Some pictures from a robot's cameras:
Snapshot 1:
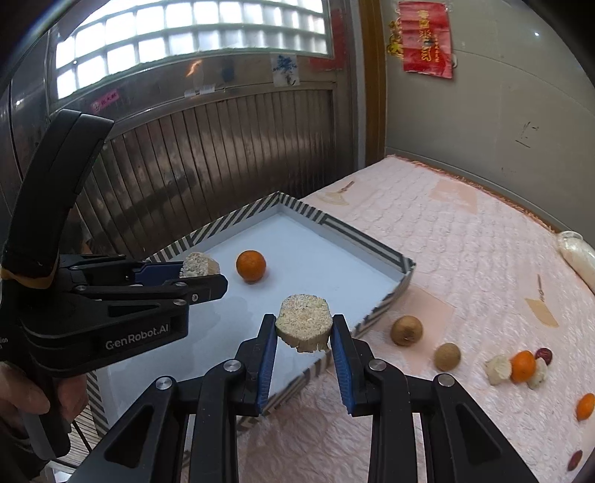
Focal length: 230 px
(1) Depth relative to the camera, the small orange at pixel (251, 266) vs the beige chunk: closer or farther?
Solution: farther
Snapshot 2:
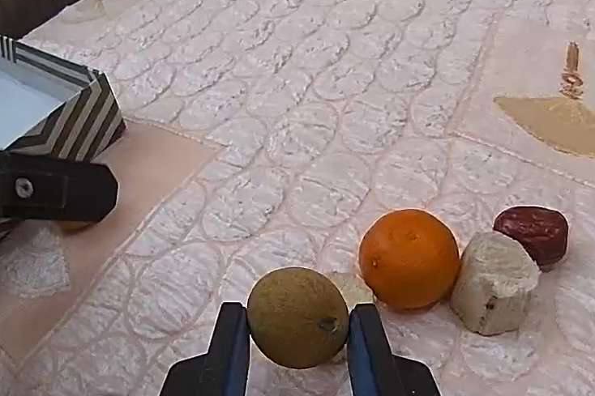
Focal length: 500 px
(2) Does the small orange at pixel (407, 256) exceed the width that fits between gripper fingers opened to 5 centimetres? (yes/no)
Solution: no
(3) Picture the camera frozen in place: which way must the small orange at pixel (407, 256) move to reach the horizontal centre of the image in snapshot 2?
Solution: left
